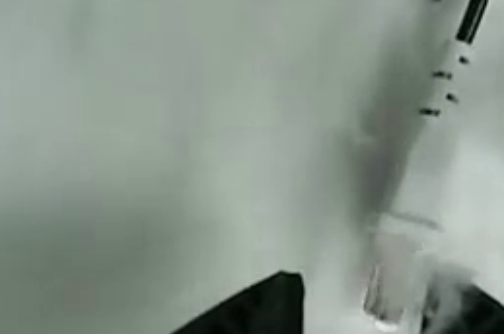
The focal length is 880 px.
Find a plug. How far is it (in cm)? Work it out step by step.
Location: (407, 228)
Opposite edges: (390, 331), (438, 61)
Apparent size = sqrt((438 - 390)**2 + (331 - 61)**2) = 274 px
True size ~ 5.2 cm
Depth = focal length * true size / apparent size = 880 * 5.2 / 274 = 16.7 cm
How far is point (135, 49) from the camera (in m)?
0.166
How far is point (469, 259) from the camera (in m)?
0.170
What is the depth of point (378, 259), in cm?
16.6
